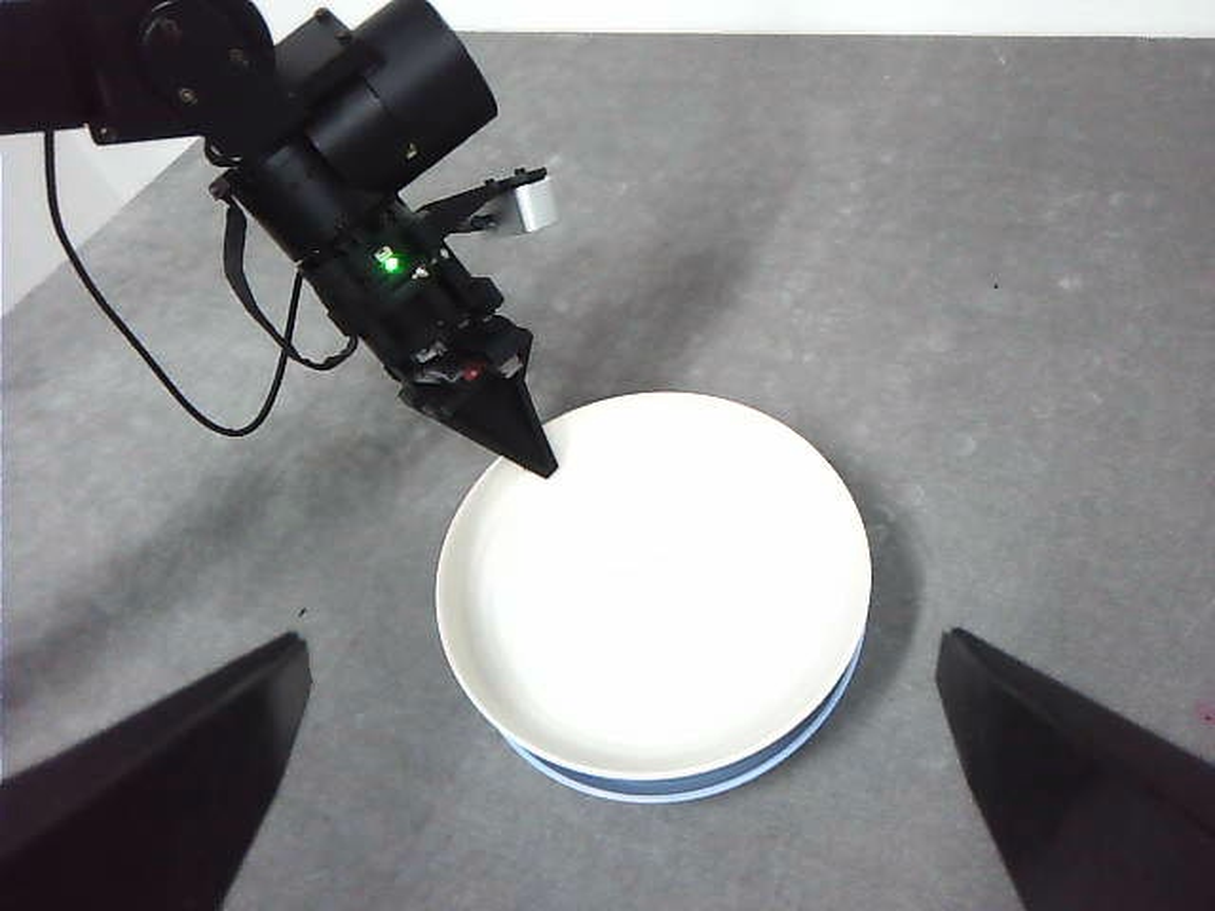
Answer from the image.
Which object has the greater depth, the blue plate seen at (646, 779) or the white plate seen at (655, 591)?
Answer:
white plate
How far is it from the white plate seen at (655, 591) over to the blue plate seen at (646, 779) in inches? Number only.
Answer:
3.8
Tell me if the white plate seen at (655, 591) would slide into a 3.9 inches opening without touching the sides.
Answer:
No
